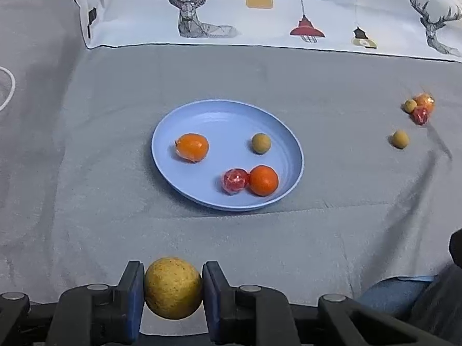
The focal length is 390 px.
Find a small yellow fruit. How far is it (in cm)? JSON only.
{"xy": [172, 288], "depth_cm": 12.8}
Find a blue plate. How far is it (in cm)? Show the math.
Position in the image: (186, 121)
Edge pixels: (151, 145), (304, 166)
Size in pixels = sqrt((304 - 151)^2 + (166 - 145)^2) = 154 px
True size: about 20.2 cm
Depth = focal length * true size / size in pixels = 390 * 20.2 / 154 = 51.2 cm
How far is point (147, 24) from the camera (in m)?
0.75
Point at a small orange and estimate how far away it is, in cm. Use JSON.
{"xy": [262, 180], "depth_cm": 46.2}
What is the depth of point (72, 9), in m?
0.60
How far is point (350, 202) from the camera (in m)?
0.47
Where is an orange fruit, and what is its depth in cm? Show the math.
Position in the image: (192, 147)
Edge pixels: (175, 147), (209, 147)
Size in pixels = 209 - 175 = 34 px
True size: about 4.3 cm
Depth = focal length * true size / size in pixels = 390 * 4.3 / 34 = 49.3 cm
